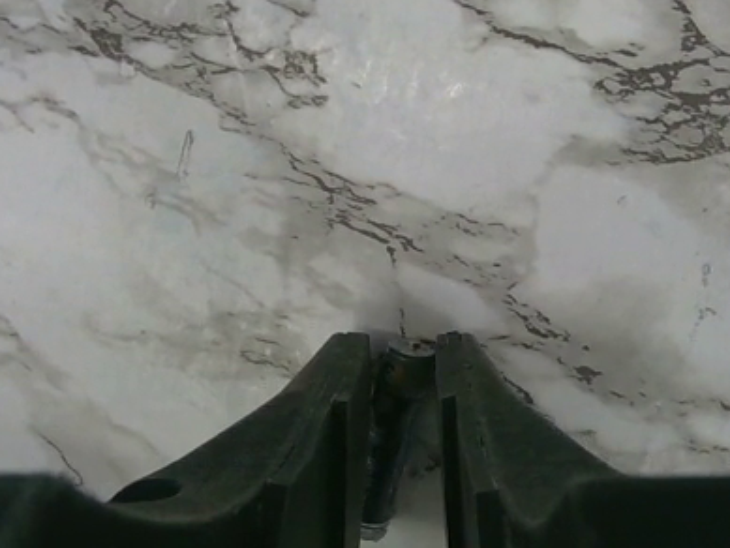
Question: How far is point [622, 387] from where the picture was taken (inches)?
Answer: Looks like 5.8 in.

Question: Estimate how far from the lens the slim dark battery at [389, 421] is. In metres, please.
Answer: Maybe 0.154 m.

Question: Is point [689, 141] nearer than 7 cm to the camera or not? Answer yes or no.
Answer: no

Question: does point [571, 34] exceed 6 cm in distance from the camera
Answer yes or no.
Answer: yes

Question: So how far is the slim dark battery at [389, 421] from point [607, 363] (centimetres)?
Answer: roughly 4.6 cm

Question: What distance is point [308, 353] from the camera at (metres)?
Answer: Somewhere near 0.159 m.

